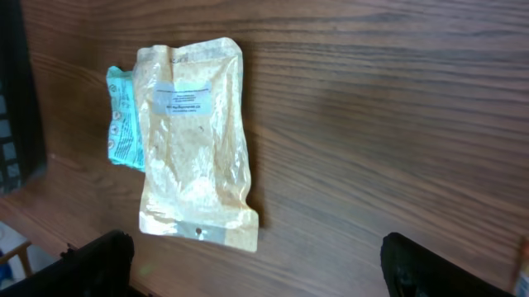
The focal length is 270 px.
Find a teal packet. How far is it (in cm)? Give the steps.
Pixel: (126, 147)
Opposite edges: (115, 66), (127, 165)
Size in the image = sqrt((127 - 115)^2 + (165 - 66)^2) = 100 px
True size: about 12.4 cm
Distance = focal length * true size / size in the image = 270 * 12.4 / 100 = 33.5 cm
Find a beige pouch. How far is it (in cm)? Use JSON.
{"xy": [188, 77], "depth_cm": 27.6}
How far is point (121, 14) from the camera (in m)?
0.32
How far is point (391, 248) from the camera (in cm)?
8.9
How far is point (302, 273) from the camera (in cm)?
31.3
